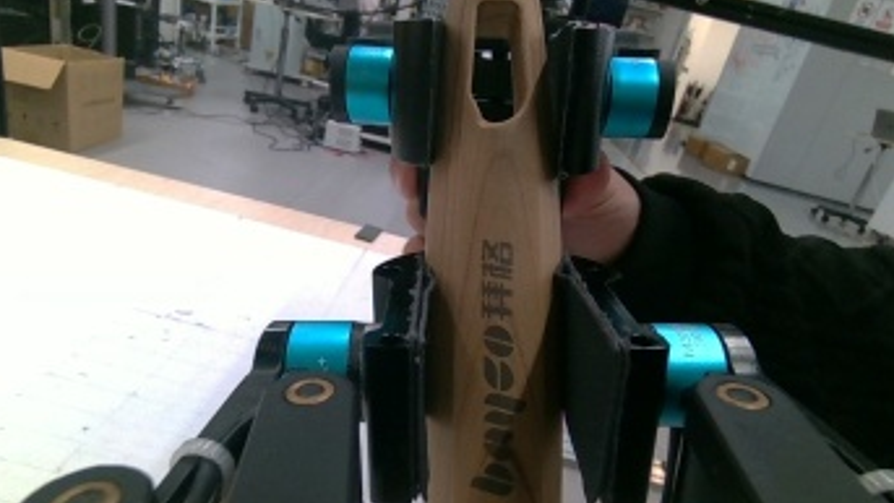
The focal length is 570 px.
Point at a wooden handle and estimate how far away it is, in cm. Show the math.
Pixel: (493, 235)
Edge pixels: (439, 282), (551, 282)
Span in pixels = 551 - 439 = 112 px
Physical span ≈ 1.7 cm
Distance = focal length × physical span / span in pixels = 570 × 1.7 / 112 = 8.7 cm
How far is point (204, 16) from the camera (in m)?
4.16
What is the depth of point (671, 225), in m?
0.24
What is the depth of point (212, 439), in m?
0.07
